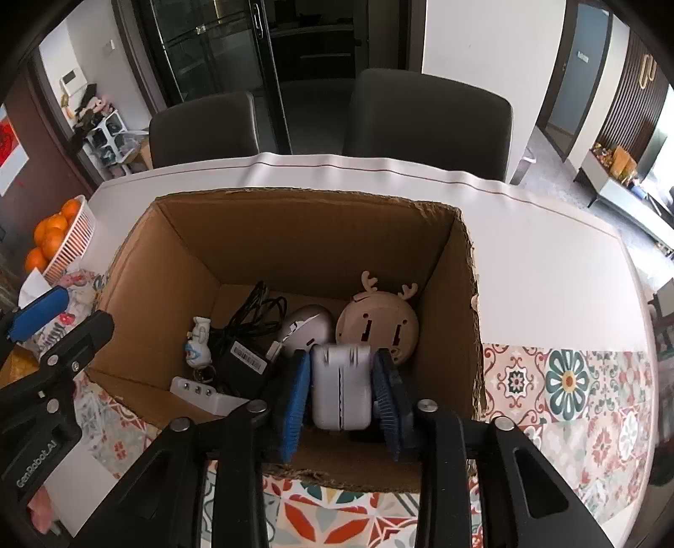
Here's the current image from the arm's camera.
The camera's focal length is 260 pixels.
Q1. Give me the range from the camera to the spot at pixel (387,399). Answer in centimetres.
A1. about 8.5cm

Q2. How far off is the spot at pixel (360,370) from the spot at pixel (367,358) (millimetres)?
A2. about 6mm

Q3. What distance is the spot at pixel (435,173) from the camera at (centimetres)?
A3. about 38.0cm

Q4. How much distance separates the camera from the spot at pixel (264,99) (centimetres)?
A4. about 111.6cm

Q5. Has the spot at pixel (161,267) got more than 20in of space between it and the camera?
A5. no

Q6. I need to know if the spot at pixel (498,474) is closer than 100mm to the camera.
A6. yes

